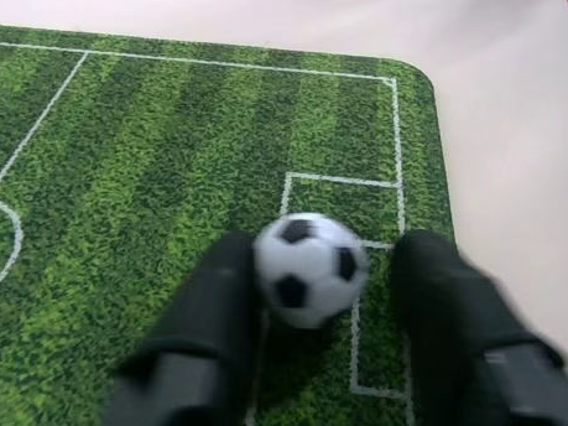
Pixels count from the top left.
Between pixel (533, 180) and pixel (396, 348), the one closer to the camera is pixel (396, 348).
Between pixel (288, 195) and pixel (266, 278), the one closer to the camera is pixel (266, 278).
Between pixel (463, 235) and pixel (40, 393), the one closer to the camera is pixel (40, 393).
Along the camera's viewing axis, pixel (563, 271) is 0.12 m out.
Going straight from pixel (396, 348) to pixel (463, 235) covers 0.05 m.
